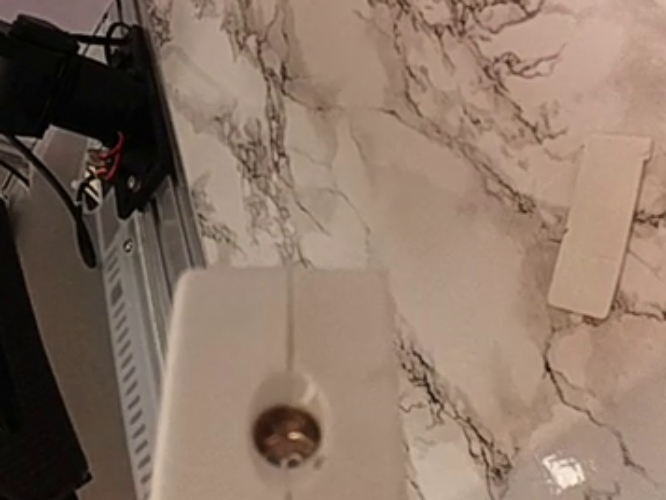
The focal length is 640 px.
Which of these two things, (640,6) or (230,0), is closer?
(640,6)

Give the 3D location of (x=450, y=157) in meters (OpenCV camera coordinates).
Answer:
(0.049, -0.038, 0.263)

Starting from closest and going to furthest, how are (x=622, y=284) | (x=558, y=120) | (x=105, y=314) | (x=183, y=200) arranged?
1. (x=622, y=284)
2. (x=558, y=120)
3. (x=183, y=200)
4. (x=105, y=314)

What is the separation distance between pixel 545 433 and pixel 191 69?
1.194 feet

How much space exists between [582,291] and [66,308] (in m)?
0.46

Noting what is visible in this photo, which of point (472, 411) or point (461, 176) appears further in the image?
point (461, 176)

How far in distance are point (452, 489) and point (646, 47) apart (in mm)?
173

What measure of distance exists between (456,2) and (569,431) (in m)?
0.19

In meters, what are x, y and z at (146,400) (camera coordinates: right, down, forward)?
(-0.118, 0.099, 0.397)

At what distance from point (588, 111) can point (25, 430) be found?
0.670ft

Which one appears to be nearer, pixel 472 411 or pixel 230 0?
pixel 472 411

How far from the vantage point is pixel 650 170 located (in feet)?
0.65

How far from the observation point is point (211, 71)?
0.43 m

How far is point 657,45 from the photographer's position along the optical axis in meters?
0.20

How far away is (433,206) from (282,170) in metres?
0.11

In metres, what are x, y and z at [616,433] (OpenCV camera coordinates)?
(0.091, 0.060, 0.188)

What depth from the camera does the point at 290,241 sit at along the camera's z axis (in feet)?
1.08

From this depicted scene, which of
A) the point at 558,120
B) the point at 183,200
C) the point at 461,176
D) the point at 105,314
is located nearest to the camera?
the point at 558,120

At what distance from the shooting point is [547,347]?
0.21m

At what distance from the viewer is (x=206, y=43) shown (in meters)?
0.45

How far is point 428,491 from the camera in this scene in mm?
236

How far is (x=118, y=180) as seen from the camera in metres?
0.48

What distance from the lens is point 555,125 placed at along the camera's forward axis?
9.00 inches
